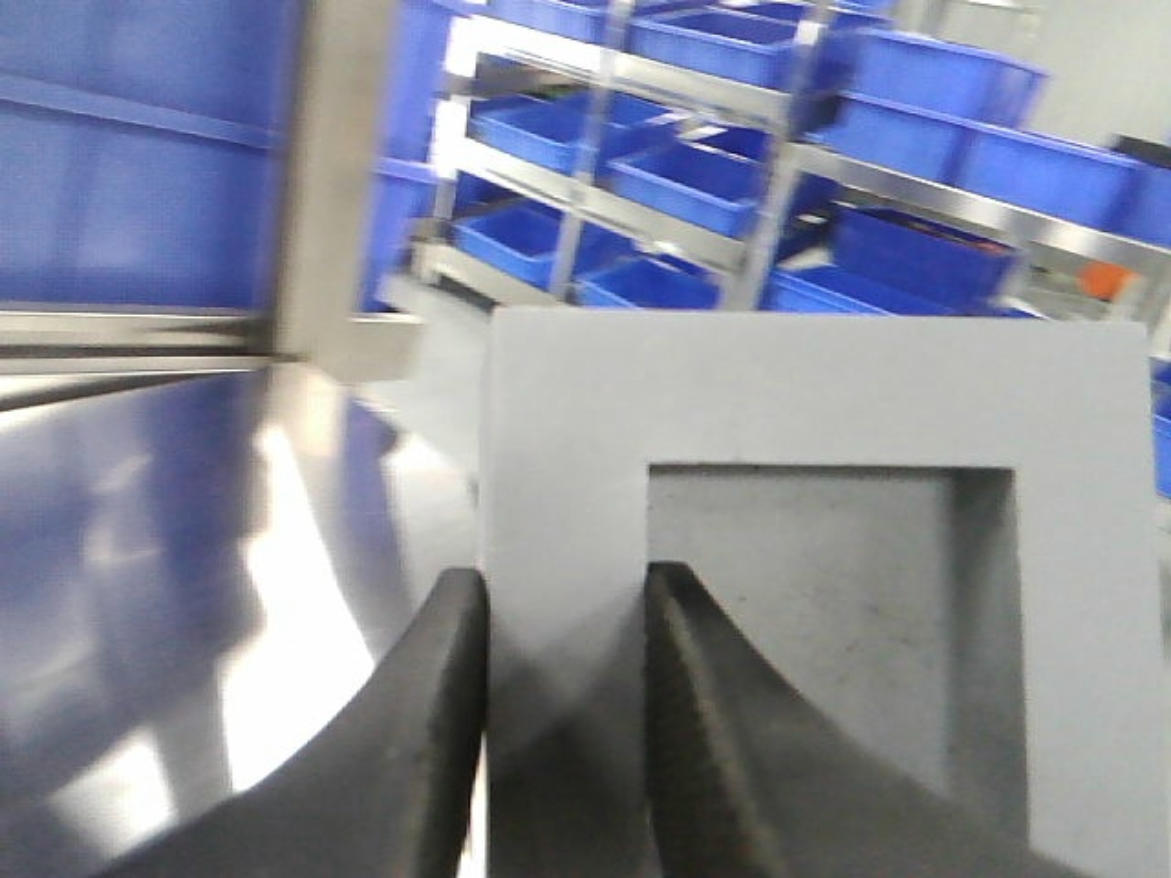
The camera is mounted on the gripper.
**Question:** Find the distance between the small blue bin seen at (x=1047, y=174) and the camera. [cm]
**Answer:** roughly 205.1 cm

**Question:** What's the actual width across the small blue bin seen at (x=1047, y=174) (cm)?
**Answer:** roughly 16.4 cm

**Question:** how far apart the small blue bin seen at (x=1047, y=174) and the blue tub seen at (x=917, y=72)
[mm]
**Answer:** roughly 411 mm

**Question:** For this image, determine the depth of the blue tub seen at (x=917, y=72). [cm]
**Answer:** roughly 222.8 cm

